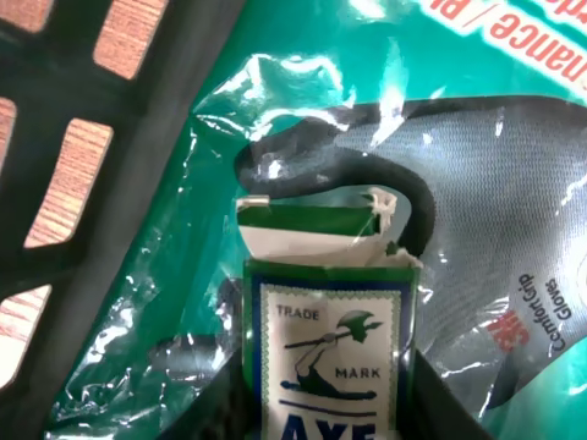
Tell me the distance between the camera and the spot at pixel [284, 384].
approx. 69 mm

Tell me the distance between the camera and the teal glove packet @ [549, 245].
approx. 84 mm

Tell me the distance between the camera and the spot at pixel [174, 49].
approx. 86 mm

